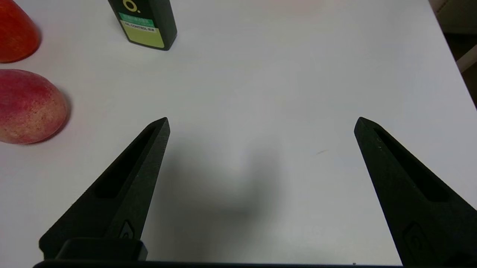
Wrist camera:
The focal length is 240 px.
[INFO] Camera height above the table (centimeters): 24.6
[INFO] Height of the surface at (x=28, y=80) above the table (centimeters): 5.9
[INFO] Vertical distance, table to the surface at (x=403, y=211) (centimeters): 16.6
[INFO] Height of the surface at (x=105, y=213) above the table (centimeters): 17.6
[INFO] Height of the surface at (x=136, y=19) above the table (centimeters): 4.5
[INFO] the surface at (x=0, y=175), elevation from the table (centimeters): 0.0
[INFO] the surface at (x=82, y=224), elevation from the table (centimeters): 17.8
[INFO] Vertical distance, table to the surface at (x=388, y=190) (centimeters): 16.0
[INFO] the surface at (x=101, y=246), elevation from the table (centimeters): 18.5
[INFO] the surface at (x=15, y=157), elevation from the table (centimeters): 0.0
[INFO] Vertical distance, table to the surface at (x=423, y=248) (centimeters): 17.1
